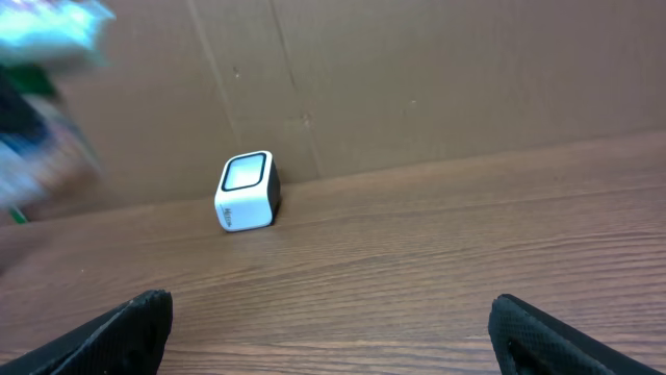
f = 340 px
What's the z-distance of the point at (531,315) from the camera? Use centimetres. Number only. 7.7
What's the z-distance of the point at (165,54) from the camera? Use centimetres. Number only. 61.1
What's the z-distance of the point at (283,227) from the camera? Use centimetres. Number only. 52.2
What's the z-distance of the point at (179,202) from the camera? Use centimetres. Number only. 72.9
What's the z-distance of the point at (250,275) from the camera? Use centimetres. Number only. 43.3
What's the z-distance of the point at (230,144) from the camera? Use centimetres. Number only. 66.8
